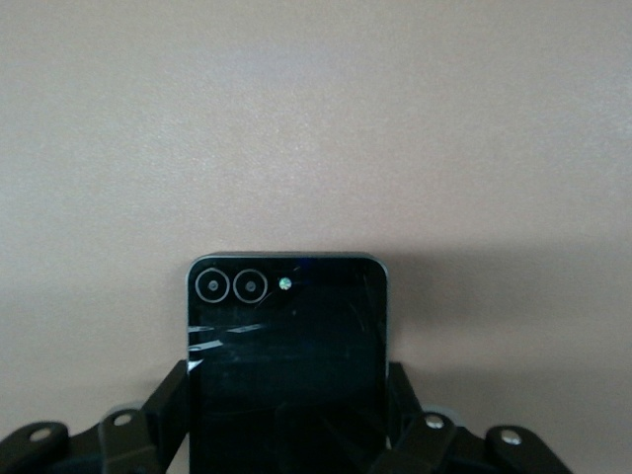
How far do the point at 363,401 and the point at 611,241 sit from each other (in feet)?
0.367

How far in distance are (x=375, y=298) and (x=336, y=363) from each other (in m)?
0.027

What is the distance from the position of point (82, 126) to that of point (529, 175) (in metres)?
0.174

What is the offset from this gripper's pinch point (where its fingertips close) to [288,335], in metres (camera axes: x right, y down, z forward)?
(0.000, -0.025, -0.027)

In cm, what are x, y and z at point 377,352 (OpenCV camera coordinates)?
(2.1, 4.1, 13.8)

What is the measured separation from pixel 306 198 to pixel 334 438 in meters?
0.089

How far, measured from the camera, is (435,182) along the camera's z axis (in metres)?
0.146

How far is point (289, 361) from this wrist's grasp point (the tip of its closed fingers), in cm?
3.1

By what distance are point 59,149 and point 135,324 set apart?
0.076 meters

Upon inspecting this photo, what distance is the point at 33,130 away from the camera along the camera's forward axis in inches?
5.90

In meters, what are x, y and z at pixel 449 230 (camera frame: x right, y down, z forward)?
(0.050, -0.003, 0.146)

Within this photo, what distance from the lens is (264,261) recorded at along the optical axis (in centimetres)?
13.6

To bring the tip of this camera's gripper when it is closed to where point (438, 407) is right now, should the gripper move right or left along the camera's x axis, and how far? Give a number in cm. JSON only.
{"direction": "right", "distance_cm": 5.8}

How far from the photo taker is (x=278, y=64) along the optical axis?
14.5 cm

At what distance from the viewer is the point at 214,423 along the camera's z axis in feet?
0.449

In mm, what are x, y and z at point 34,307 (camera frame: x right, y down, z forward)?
(-115, 28, 153)

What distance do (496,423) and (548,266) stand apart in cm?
6.5

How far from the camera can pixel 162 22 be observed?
14.6 cm

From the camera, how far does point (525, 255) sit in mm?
146

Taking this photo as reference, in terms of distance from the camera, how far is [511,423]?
0.149 metres

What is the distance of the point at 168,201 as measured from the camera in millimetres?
150
